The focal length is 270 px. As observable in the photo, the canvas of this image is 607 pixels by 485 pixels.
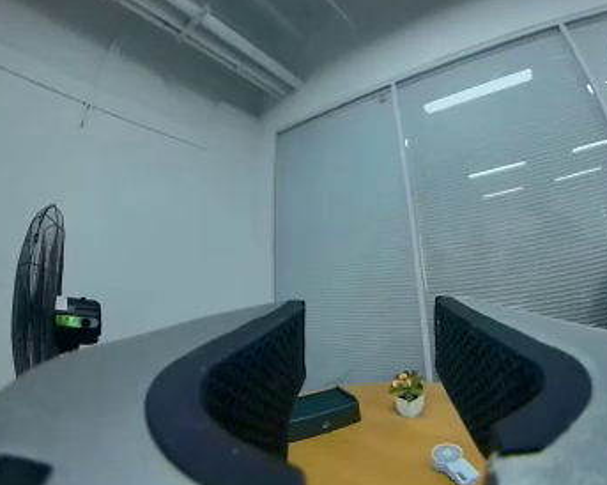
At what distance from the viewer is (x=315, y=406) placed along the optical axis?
87.4cm

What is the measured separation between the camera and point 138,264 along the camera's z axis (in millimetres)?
1645

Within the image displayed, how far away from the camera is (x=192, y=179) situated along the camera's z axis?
194.2 centimetres

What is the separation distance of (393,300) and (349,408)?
72.8 cm

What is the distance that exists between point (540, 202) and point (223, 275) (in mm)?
2004

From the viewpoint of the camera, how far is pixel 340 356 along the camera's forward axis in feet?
5.514

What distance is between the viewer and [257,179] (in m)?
2.335

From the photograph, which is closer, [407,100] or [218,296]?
[407,100]

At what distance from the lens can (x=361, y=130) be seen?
163.1cm

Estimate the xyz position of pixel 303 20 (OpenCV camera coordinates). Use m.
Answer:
(-0.130, -2.214, 2.156)

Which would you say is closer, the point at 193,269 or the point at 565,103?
the point at 565,103

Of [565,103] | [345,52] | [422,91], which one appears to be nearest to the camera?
[565,103]

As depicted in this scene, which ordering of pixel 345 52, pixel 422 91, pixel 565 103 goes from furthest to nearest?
pixel 345 52, pixel 422 91, pixel 565 103

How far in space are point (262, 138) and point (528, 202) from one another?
6.983 feet

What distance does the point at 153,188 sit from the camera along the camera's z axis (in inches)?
68.66

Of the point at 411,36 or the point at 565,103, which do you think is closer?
the point at 565,103

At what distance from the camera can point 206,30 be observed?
4.960ft

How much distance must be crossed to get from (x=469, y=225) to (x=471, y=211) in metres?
0.073

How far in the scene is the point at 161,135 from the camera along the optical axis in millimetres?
1803

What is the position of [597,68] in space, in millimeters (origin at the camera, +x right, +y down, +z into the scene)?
(1439, -783, 615)

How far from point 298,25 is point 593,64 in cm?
251.9

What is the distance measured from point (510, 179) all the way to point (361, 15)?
1.839 m

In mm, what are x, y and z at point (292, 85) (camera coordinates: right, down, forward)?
(-148, -1311, 2057)
